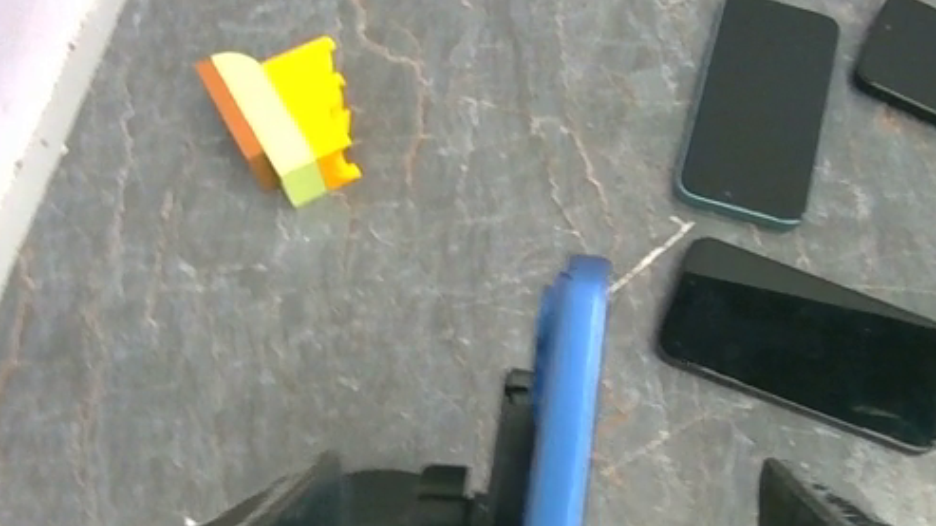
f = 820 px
Prompt: Lateral shift needed to align the end effector with the black phone at pixel 767,329 (centimetres)?
Response: 10.4 cm right, approximately.

Prompt: Along the approach vector, what's the offset from the TCP to the black phone at pixel 767,329 (centimetres)?
Response: 19.7 cm forward.

